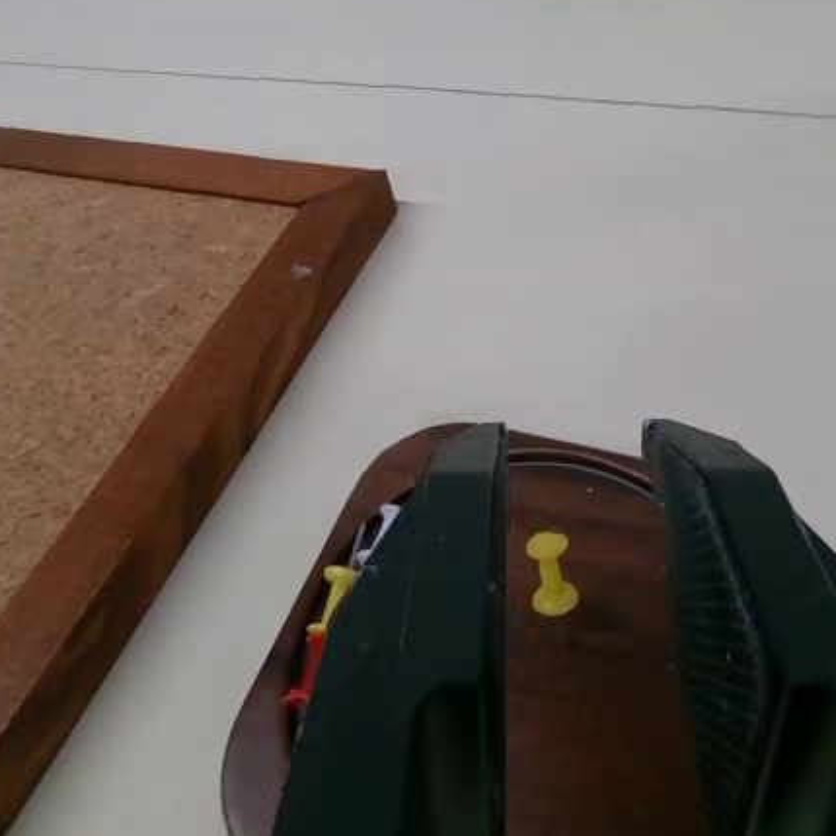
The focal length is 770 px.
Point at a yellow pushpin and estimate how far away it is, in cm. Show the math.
Location: (554, 597)
Edges: (548, 533), (557, 615)
Apparent size = sqrt((557 - 548)^2 + (615 - 533)^2) = 82 px
True size: about 1.4 cm
Distance = focal length * true size / apparent size = 770 * 1.4 / 82 = 13.1 cm
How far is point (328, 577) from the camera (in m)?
0.148
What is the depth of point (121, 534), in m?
0.158
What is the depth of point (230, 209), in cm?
22.6
